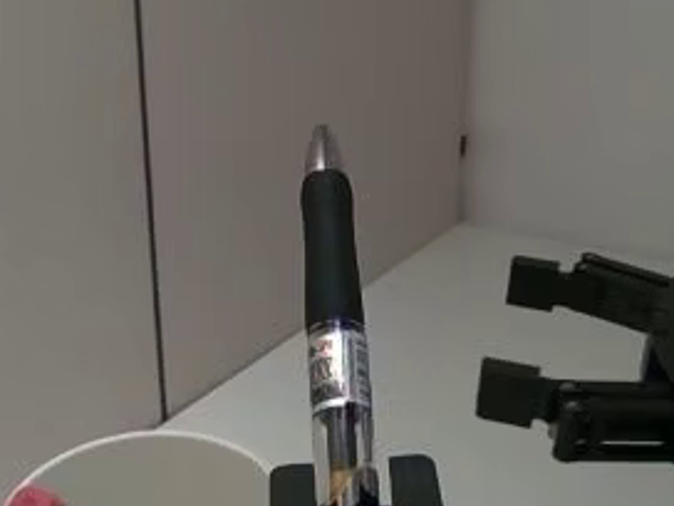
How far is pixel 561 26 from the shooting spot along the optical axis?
79.2 centimetres

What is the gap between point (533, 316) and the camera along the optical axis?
748mm

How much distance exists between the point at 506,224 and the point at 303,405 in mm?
342

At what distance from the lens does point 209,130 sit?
1.856 feet

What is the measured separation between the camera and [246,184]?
608 mm

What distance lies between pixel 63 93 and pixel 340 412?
1.098 feet

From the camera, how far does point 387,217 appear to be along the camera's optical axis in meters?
0.780

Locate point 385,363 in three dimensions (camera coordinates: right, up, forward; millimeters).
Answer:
(32, -72, 660)

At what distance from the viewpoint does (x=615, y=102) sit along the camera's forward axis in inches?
31.23

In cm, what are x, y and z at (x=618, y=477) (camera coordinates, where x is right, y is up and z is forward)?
(15.6, -12.4, 55.8)

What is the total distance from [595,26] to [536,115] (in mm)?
92

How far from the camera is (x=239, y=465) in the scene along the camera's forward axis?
0.349 meters

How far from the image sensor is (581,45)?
790mm

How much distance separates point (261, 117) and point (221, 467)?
0.300m

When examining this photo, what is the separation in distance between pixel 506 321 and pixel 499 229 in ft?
0.565

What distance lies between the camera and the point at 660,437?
0.303m

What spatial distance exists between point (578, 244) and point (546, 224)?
3.2 cm

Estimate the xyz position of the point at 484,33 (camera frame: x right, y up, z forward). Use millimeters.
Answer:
(126, 188, 827)
